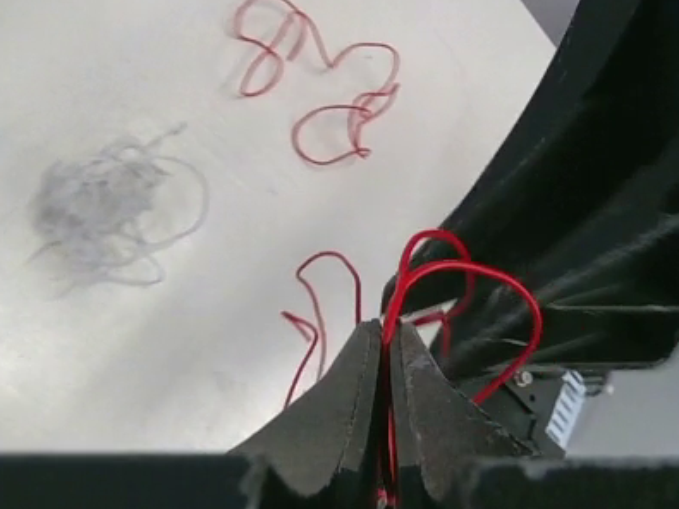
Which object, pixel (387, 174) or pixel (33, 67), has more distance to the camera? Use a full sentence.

Comparing pixel (387, 174) with pixel (33, 67), the object at greater depth is pixel (387, 174).

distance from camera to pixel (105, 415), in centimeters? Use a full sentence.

The camera sees pixel (105, 415) at a depth of 38.2 cm.

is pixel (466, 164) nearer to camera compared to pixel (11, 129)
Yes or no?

no

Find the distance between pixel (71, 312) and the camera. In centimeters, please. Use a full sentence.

From the viewpoint of this photo, pixel (71, 312) is 38.4 cm away.

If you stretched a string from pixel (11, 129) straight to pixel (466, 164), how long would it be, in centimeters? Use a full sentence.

The distance separating pixel (11, 129) and pixel (466, 164) is roughly 35.3 cm.

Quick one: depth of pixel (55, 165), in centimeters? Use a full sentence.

Looking through the camera, pixel (55, 165) is about 39.7 cm away.

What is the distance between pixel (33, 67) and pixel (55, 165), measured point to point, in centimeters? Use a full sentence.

The distance separating pixel (33, 67) and pixel (55, 165) is roughly 6.0 cm.

